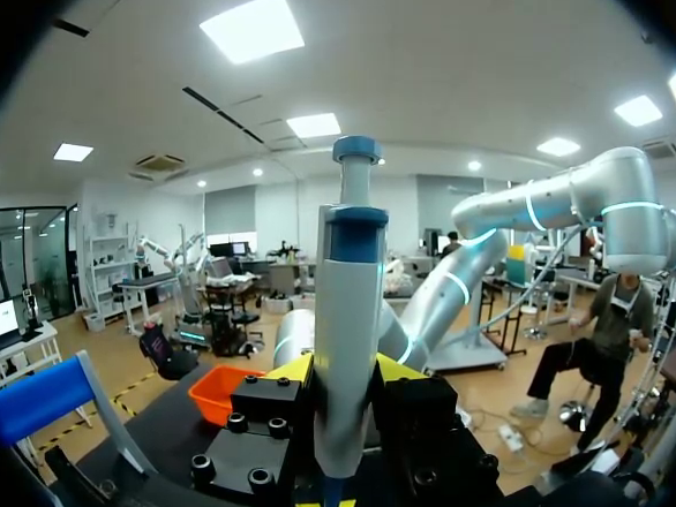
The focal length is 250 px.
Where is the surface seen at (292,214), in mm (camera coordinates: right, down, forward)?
(-1008, -861, 5340)

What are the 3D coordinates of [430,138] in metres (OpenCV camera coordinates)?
(1.392, -1.759, 3.245)

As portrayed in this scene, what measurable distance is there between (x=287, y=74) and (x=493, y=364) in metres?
3.228

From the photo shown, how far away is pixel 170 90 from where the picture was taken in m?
1.470

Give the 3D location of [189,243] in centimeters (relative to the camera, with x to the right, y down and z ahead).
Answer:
(-207.9, -16.2, 299.6)

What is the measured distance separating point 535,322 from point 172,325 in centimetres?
480.4

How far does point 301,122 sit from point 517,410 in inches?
138.76

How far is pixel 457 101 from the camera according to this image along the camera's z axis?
6.741ft

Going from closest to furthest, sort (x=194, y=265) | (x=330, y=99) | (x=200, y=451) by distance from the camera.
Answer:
(x=200, y=451) → (x=330, y=99) → (x=194, y=265)

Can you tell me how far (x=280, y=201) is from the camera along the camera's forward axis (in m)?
5.360

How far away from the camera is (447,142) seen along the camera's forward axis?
327.8cm

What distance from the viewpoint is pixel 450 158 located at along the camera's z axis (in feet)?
12.415

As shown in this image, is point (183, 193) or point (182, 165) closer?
point (182, 165)

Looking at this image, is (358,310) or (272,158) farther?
(272,158)

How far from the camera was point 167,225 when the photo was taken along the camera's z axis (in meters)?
4.620

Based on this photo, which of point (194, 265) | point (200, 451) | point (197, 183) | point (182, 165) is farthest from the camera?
point (197, 183)

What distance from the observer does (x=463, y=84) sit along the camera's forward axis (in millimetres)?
1713

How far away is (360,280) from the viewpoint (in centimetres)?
8.5

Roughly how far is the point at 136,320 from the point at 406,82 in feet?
15.739

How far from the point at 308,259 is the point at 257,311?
4.745ft

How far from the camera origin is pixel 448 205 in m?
4.990

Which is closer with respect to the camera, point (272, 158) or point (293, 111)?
point (293, 111)

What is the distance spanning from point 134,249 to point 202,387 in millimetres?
4869
